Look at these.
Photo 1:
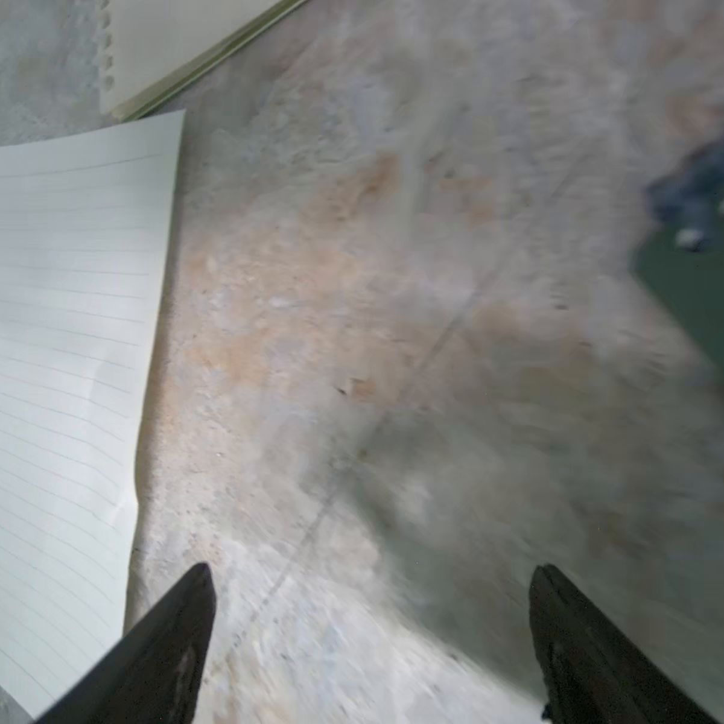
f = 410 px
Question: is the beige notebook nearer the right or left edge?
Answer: left

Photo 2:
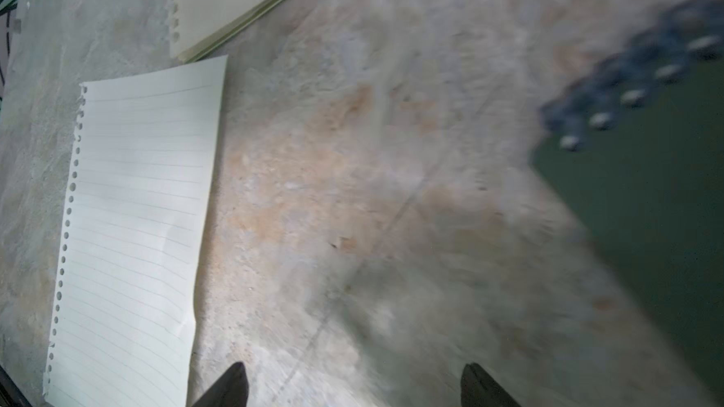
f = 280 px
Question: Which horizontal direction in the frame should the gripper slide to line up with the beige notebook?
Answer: left

